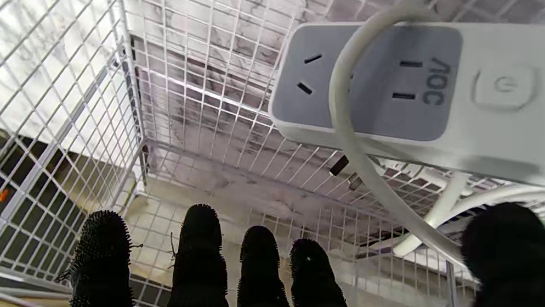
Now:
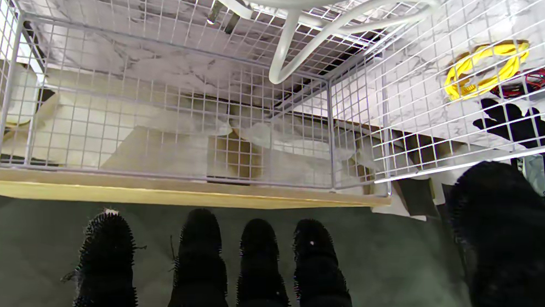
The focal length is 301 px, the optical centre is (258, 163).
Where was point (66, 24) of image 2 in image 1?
[180, 152]
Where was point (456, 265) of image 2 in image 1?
out of view
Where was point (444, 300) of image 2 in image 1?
out of view
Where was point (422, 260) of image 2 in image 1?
out of view
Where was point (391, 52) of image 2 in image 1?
hidden
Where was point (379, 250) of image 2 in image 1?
out of view
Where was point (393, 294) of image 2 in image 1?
out of view
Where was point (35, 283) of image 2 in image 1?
out of view
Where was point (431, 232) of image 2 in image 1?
out of view
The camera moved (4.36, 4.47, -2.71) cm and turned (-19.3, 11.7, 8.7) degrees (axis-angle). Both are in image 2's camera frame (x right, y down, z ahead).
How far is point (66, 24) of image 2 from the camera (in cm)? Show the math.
Same point in image 1: (180, 152)
Lens distortion: small
Without the rotation = (180, 152) rotated by (19.3, -11.7, -8.7) degrees = (92, 59)
Disparity in y = 59 - 24 = 35 px
Pixels from centre = 59 - 163 = -104 px
Depth = (focal length * move down - pixels from centre * move ahead) / disparity = (301 * 4.47 - (-104) * (-2.71)) / 35 = (1345.47 - 281.84) / 35 = 1063.63 / 35 = 30.4 cm
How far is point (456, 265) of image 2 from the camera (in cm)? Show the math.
Same point in image 1: out of view, so can't triangulate
Estimated depth: about 113.0 cm
